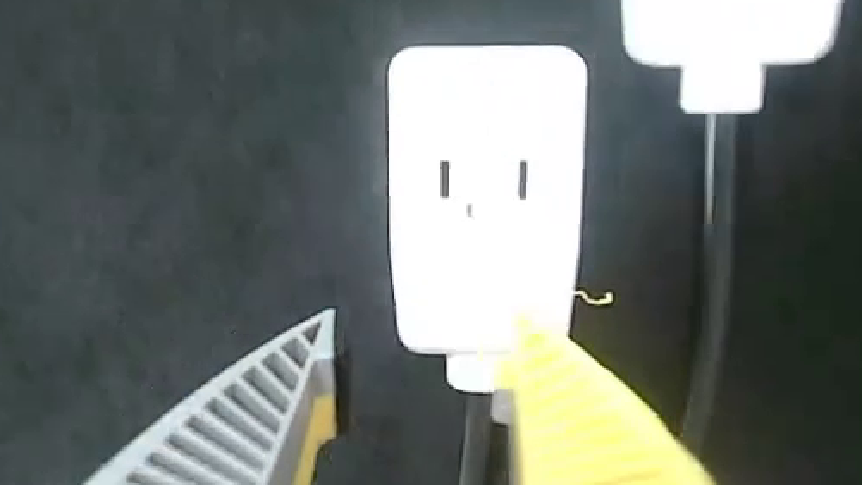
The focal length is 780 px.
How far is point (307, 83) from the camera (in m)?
0.14
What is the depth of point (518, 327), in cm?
12.4
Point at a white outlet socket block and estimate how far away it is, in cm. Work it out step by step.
Pixel: (487, 119)
Opposite edges: (487, 47), (487, 391)
Size in the image = 391 - 47 = 344 px
Real size ≈ 5.5 cm
Depth = focal length · real size / size in the image = 780 · 5.5 / 344 = 12.5 cm
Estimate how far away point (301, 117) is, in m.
0.14
